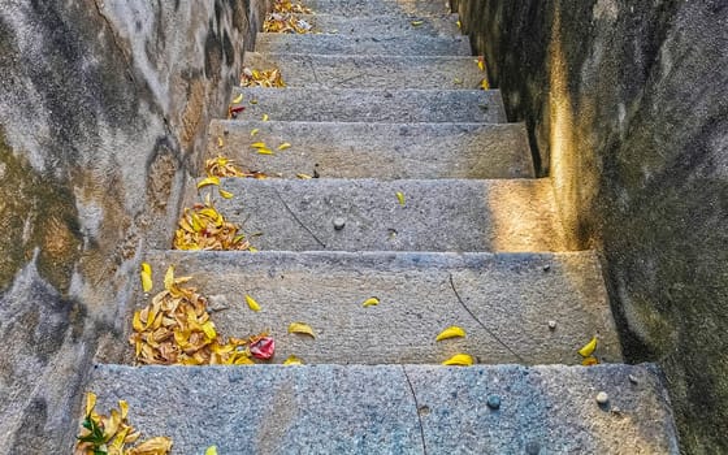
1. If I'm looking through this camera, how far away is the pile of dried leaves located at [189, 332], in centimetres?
158.8 centimetres
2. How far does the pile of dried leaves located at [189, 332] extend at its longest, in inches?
11.0 inches
